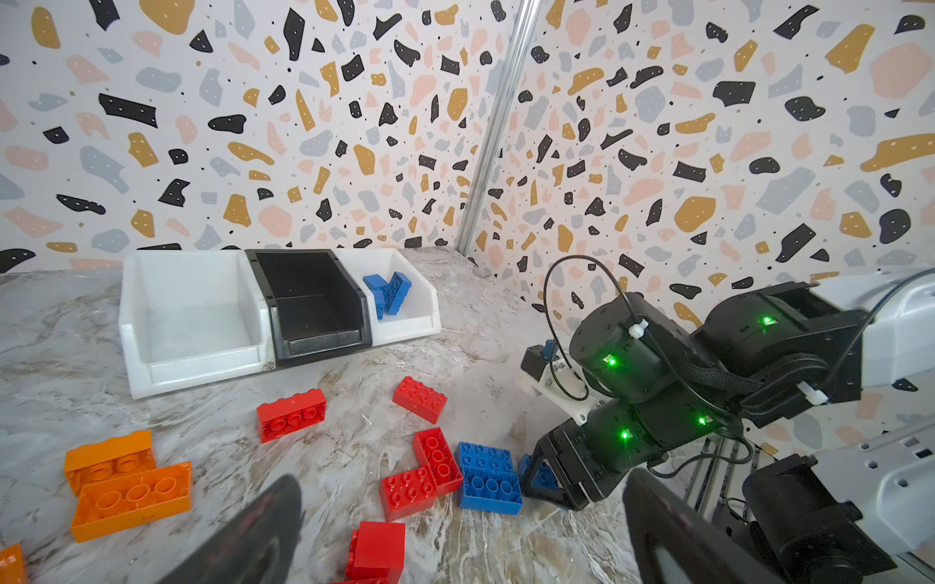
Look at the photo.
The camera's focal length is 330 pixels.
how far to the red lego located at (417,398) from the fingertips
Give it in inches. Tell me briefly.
About 13 inches from the red lego located at (417,398).
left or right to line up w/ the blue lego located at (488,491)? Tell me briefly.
Right, I think.
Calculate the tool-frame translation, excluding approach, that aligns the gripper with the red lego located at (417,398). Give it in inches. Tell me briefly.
Shift 2 inches left and 8 inches down.
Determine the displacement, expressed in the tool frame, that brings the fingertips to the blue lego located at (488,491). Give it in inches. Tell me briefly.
Shift 1 inch right, 9 inches down and 6 inches forward.
